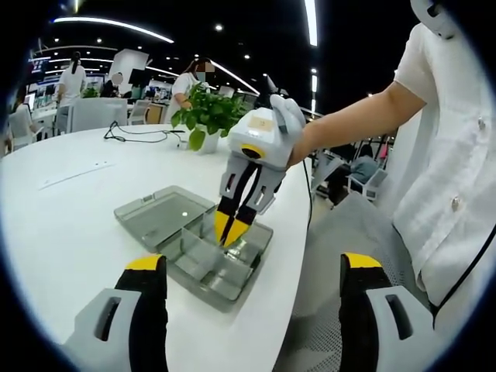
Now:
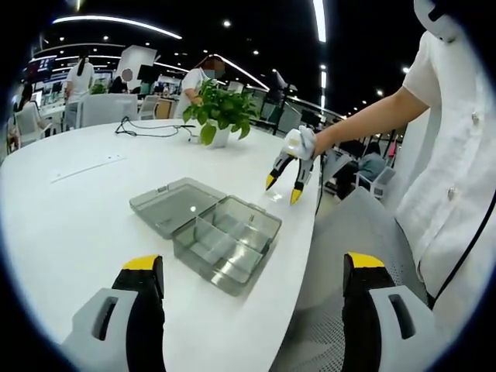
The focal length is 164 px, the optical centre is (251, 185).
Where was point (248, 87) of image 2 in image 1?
[238, 92]
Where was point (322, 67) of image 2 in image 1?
[313, 70]
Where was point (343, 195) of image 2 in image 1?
[336, 199]
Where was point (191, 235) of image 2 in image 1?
[178, 248]
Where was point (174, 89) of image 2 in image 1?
[165, 94]
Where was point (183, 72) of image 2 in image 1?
[174, 76]
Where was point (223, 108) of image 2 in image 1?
[212, 112]
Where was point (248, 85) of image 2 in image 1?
[239, 90]
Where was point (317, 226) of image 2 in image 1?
[310, 233]
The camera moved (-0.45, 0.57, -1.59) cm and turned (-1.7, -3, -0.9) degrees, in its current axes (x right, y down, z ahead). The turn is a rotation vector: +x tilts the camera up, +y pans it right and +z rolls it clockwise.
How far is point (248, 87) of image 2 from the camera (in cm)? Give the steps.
Same point in image 1: (238, 92)
Lens distortion: too large to triangulate
Estimated depth ≈ 493.5 cm
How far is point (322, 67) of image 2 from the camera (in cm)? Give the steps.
Same point in image 1: (313, 70)
Lens distortion: too large to triangulate
Estimated depth ≈ 308.8 cm
